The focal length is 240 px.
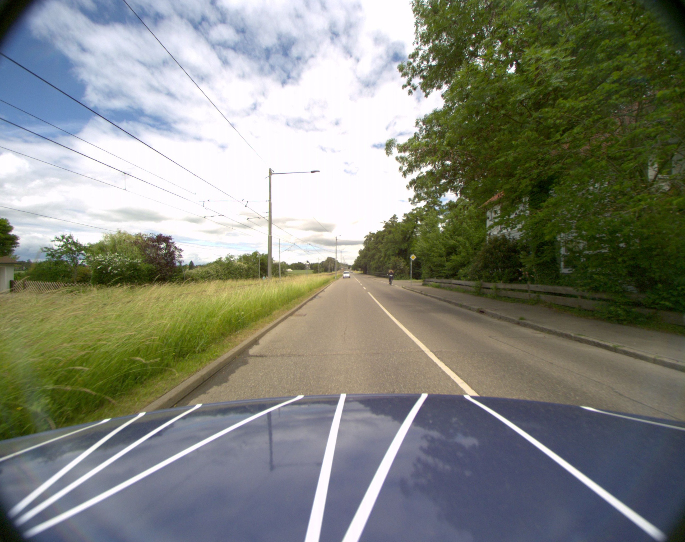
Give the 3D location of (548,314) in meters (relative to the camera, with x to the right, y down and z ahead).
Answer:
(6.92, 1.37, 8.15)

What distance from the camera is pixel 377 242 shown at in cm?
5958

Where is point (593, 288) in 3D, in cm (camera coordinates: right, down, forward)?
(736, 45, 708)

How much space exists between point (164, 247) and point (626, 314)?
3592 cm

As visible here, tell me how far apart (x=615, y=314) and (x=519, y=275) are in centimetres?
776

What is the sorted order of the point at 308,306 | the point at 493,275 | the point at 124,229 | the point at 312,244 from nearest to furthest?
the point at 308,306 → the point at 493,275 → the point at 312,244 → the point at 124,229

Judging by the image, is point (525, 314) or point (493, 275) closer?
point (525, 314)

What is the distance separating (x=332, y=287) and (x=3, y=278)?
27.9m

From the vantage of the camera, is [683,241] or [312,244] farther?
[312,244]

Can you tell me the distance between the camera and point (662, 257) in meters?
5.72

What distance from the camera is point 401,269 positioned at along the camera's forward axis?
4291 centimetres

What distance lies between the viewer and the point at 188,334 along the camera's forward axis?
4.33 meters

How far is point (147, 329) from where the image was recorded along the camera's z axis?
3106 millimetres

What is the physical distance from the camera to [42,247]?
21.7m

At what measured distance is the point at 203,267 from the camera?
38.4 meters

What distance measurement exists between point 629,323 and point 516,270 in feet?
26.1

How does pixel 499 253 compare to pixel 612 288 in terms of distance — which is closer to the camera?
pixel 612 288

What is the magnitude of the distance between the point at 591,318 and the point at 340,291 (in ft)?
48.7

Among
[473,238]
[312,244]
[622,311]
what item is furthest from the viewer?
[312,244]

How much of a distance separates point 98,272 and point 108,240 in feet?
151

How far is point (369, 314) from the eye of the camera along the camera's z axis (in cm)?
896

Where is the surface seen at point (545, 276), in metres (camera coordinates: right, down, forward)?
(7.71, 0.09, 9.20)

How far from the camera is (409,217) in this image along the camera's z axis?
49.9 metres
